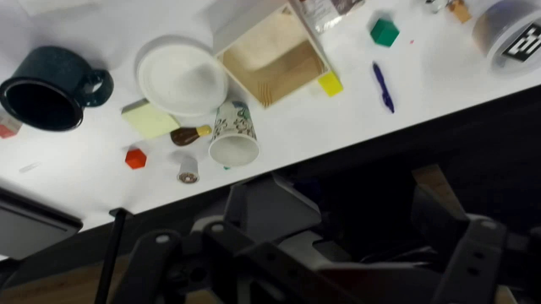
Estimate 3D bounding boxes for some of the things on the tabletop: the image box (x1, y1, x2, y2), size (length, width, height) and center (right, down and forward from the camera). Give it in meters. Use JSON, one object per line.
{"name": "green hexagonal block", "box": [371, 19, 399, 47], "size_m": [0.034, 0.030, 0.033], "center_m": [0.180, -0.192, 0.493]}

